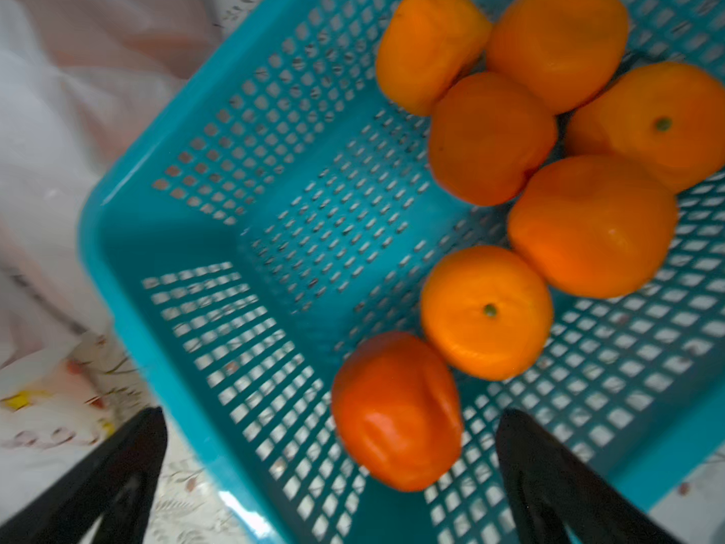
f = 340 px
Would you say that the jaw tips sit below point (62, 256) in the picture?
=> Yes.
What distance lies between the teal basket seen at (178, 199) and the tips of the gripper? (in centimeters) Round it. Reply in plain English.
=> My estimate: 17 centimeters.
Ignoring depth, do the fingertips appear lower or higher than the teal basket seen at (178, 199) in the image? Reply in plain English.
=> In the image, the fingertips appear lower than the teal basket seen at (178, 199).
